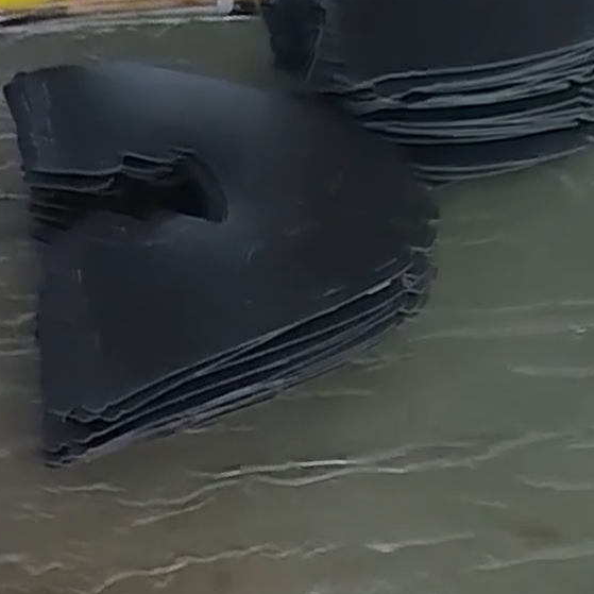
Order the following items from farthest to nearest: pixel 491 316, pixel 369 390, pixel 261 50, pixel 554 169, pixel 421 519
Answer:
pixel 261 50 → pixel 554 169 → pixel 491 316 → pixel 369 390 → pixel 421 519

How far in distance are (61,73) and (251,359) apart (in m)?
0.237

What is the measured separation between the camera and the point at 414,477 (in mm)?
425

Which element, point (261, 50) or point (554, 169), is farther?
point (261, 50)

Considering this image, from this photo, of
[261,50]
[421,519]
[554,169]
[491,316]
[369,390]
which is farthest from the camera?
[261,50]

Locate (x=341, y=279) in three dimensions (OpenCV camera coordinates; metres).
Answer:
(0.020, -0.008, 0.395)

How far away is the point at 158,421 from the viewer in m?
0.360

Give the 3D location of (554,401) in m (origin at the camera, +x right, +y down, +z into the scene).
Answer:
(0.140, 0.059, 0.473)

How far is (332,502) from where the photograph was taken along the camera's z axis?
15.90 inches

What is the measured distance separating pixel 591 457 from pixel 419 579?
5.05 inches

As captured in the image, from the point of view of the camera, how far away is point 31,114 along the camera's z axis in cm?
46.4

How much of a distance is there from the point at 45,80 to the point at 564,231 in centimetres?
36.9

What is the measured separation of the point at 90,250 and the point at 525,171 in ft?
1.113

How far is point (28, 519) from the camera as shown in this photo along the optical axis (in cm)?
36.2

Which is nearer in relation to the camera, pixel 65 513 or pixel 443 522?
pixel 65 513

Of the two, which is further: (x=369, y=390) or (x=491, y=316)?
(x=491, y=316)

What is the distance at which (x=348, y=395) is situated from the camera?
0.452 metres

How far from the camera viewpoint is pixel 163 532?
374 mm

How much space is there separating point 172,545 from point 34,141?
24.0cm

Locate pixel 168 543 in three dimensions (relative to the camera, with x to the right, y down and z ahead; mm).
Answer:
(-61, 118, 370)

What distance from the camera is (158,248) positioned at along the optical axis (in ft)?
1.293

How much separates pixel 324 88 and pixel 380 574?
0.317 metres

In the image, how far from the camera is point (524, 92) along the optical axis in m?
0.577
